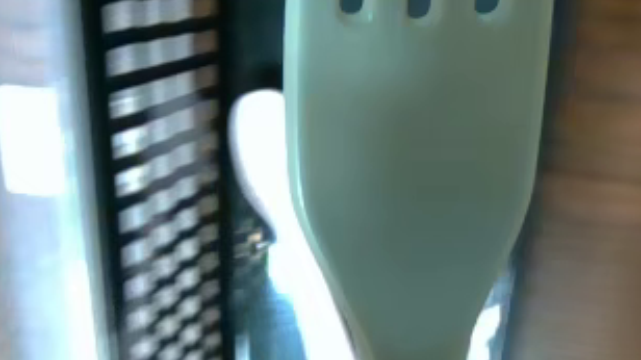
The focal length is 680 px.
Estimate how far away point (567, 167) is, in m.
0.253
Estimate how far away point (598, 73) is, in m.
0.239
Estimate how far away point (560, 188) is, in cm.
25.7
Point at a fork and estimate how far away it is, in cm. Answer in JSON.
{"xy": [402, 234], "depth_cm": 7.6}
